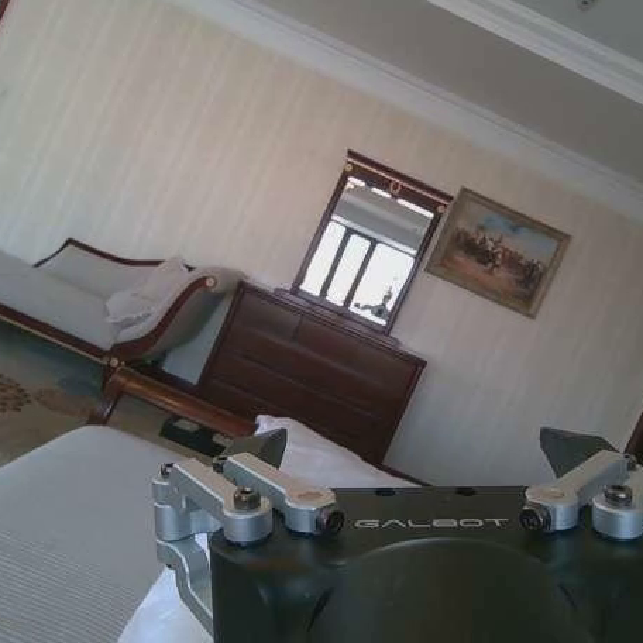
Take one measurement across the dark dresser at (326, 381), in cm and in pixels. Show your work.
Physical span ≈ 113.2 cm
Opposite edges: (219, 335), (401, 414)
Apparent span = √((401 − 219)² + (414 − 335)²) = 198 px
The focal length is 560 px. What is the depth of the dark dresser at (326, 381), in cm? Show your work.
Depth = focal length × physical span ÷ apparent span = 560 × 113.2 ÷ 198 = 320.2 cm
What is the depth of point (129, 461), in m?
1.434
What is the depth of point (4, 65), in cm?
345.9
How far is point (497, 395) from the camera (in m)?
3.720
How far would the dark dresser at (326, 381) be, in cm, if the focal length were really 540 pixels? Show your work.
Depth = focal length × physical span ÷ apparent span = 540 × 113.2 ÷ 198 = 308.7 cm
